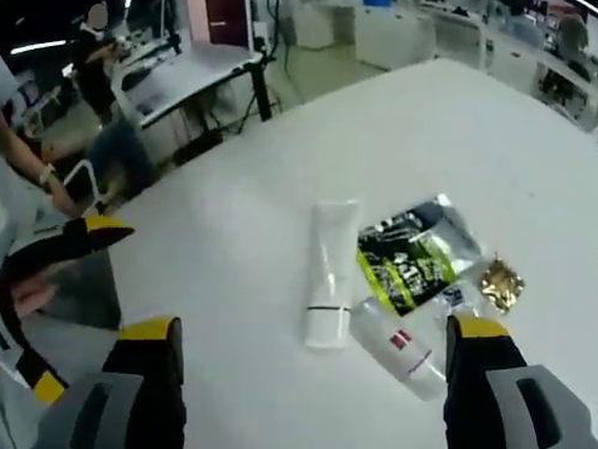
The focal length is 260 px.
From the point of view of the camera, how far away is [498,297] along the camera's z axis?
0.221 meters

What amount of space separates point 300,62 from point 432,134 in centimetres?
287.3

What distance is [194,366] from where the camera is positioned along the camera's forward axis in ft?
0.753

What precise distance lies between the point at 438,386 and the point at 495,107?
65.5cm

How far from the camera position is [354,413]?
0.187 metres

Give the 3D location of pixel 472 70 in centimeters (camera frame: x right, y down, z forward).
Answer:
(61.1, -53.6, 62.9)

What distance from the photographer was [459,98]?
49.3 centimetres

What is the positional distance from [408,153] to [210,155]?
1.158 ft

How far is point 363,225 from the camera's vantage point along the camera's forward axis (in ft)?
1.018

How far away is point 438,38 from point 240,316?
6.620ft

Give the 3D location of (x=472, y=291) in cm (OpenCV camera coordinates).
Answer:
(19.3, 7.8, 23.3)

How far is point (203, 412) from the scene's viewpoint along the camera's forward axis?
19.8 cm

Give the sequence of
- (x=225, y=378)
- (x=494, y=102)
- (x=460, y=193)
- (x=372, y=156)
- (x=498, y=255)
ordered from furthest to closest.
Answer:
(x=494, y=102), (x=372, y=156), (x=460, y=193), (x=498, y=255), (x=225, y=378)

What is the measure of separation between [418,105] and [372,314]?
46.8 centimetres

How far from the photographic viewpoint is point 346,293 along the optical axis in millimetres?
239

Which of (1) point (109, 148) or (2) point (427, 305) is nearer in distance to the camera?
(2) point (427, 305)

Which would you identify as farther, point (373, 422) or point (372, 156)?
point (372, 156)

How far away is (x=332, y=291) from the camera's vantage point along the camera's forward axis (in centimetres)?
24.5

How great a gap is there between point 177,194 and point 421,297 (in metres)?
0.388

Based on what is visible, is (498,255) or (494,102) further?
(494,102)

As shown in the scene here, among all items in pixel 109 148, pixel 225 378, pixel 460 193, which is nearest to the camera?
pixel 225 378

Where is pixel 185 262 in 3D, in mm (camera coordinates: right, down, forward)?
(-149, 51, 312)

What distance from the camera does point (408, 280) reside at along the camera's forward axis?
0.841 ft
